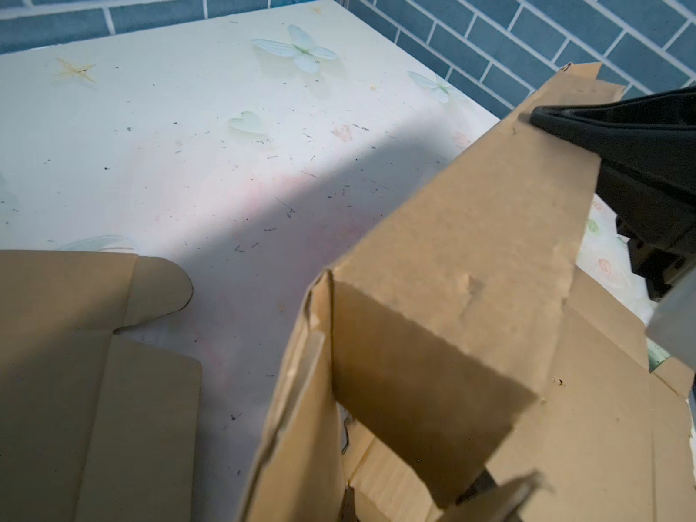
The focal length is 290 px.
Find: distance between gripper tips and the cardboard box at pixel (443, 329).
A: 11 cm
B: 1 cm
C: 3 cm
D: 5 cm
D
